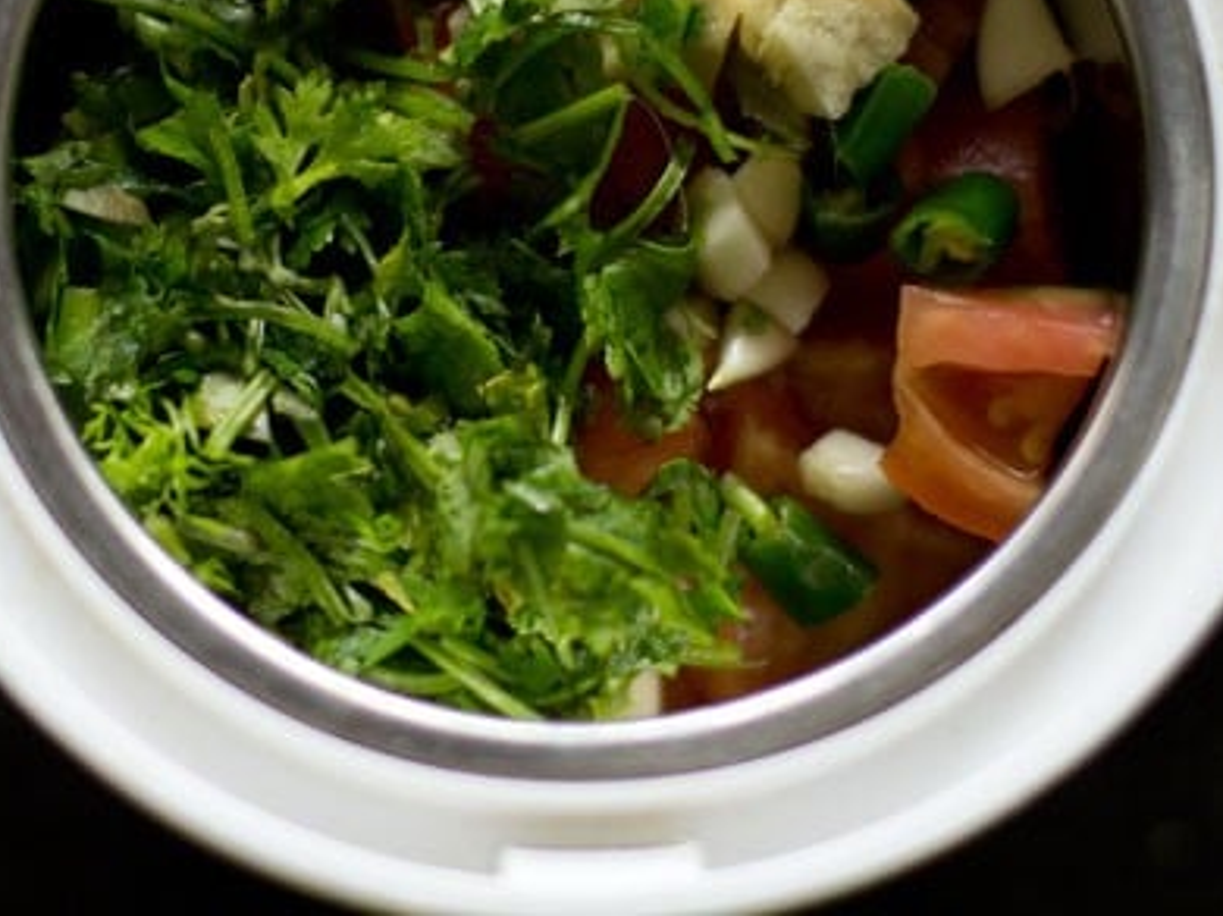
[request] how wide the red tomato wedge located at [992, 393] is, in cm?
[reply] ~2.2 centimeters
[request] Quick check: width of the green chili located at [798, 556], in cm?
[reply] ~0.8 centimeters
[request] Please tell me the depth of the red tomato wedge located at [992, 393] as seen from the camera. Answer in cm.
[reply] ~32.6 centimeters
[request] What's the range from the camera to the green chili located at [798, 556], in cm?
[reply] ~32.5 centimeters
